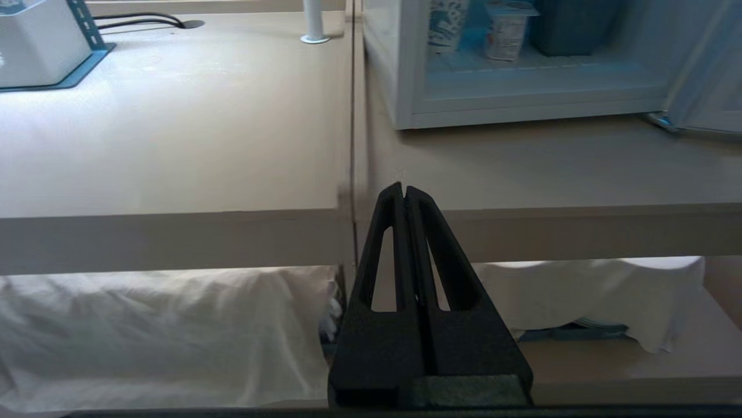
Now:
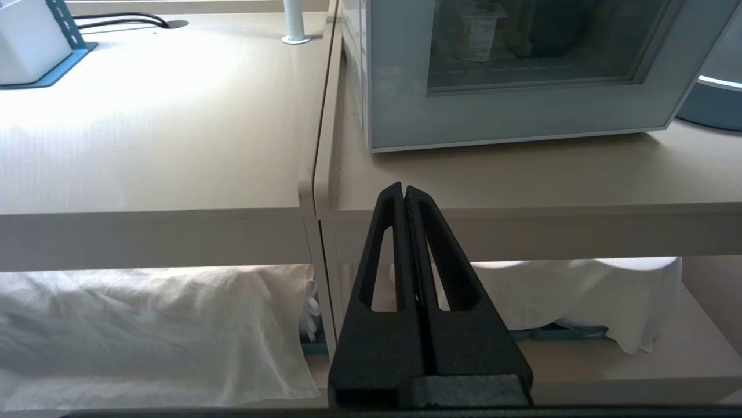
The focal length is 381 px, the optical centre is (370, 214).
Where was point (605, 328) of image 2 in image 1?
[625, 327]
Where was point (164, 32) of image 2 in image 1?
[182, 32]
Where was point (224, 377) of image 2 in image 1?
[244, 378]
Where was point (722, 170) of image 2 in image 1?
out of view
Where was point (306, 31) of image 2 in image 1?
[325, 31]
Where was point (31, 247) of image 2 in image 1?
[64, 250]
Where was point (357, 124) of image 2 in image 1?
[386, 124]
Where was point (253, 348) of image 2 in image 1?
[273, 349]
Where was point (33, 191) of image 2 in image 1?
[67, 194]
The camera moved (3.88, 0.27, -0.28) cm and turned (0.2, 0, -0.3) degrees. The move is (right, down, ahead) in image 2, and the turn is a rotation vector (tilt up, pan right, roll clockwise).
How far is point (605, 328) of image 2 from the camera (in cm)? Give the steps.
In image 1: (625, 327)
Lens distortion: small
With the camera's turn undone = (625, 327) rotated by (-0.2, 0, 0.3) degrees = (625, 330)
Shift in x = 625 - 605 = 20 px
Pixels from centre = 625 - 370 = 255 px
Depth = (focal length × move right - pixels from centre × move ahead) / shift = (381 × 3.88 - 255 × (-0.28)) / 20 = (1478.28 - (-71.4)) / 20 = 1549.68 / 20 = 77.5 cm
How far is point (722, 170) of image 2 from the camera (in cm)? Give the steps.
In image 1: out of view, so can't triangulate
Depth ≈ 43.9 cm
